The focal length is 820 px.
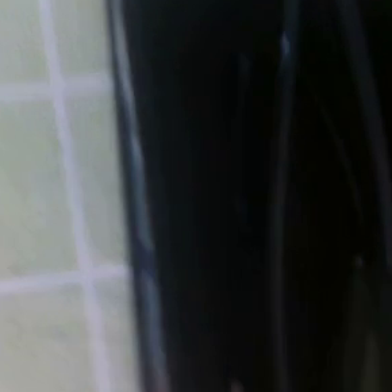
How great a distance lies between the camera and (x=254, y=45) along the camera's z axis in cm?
18.8

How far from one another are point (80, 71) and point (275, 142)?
6.3cm

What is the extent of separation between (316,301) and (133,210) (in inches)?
1.94

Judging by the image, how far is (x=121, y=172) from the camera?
209 millimetres

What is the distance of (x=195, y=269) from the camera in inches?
7.52

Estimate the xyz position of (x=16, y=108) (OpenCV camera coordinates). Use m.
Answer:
(-0.049, -0.024, 0.221)

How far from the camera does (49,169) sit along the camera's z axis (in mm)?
223

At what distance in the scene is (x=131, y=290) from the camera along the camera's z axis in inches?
8.49

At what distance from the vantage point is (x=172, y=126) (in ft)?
0.621

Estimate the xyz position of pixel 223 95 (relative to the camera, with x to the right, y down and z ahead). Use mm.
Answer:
(6, -23, 189)

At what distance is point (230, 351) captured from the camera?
7.60 inches

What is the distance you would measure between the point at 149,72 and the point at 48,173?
0.049 m

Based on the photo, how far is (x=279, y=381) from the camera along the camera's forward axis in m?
0.193

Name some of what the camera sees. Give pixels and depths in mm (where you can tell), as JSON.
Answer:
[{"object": "glasses", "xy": [307, 107]}, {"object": "case wall", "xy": [152, 243], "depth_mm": 196}]
